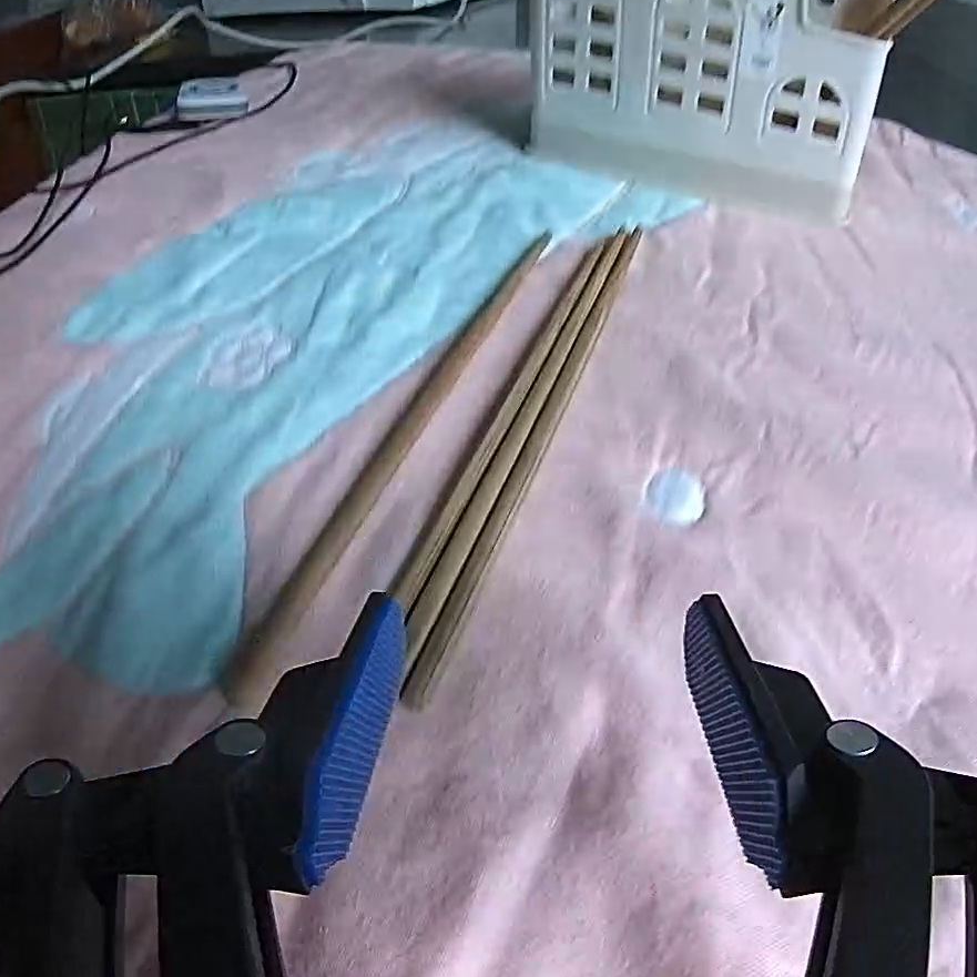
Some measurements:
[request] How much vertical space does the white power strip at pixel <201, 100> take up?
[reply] 2.5 cm
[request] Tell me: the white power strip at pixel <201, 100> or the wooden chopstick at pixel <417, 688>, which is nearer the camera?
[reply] The wooden chopstick
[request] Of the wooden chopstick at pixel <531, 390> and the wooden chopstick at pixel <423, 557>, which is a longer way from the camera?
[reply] The wooden chopstick at pixel <531, 390>
